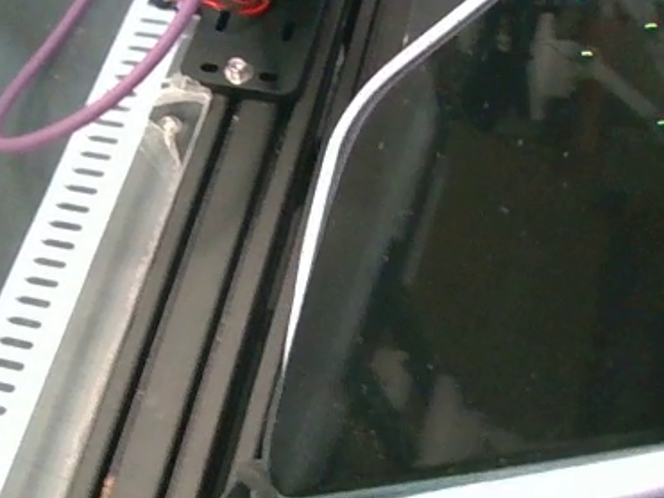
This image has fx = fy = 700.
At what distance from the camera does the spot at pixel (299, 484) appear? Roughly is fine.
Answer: 9 centimetres
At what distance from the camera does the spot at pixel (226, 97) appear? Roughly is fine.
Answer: 41 centimetres
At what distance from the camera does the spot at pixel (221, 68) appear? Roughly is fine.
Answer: 40 centimetres
